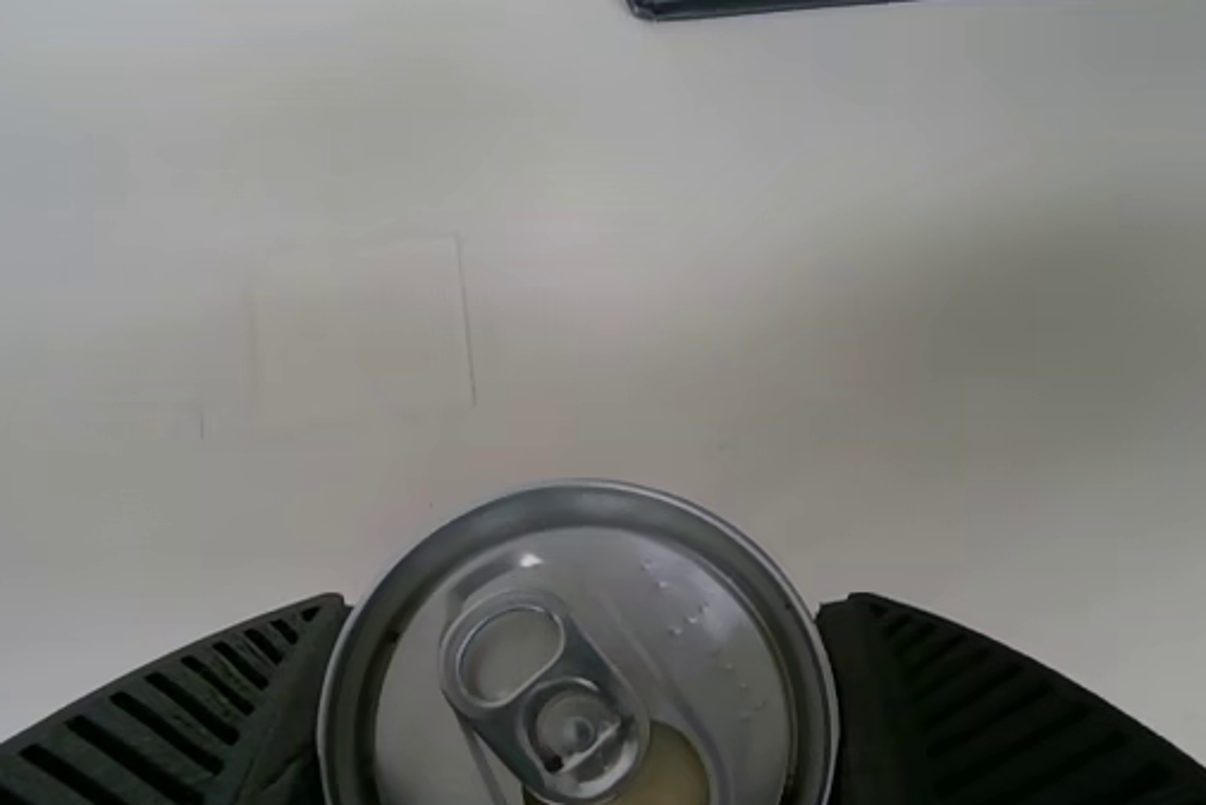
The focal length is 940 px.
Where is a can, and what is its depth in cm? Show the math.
Position in the image: (581, 720)
Edge pixels: (324, 702), (826, 785)
Span in the image = √((826 - 324)² + (785 - 702)²) = 509 px
True span ≈ 5.7 cm
Distance from the camera = focal length × true span / span in the image = 940 × 5.7 / 509 = 10.5 cm
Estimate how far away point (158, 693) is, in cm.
9.7
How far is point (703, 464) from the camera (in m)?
0.27
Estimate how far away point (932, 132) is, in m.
0.29
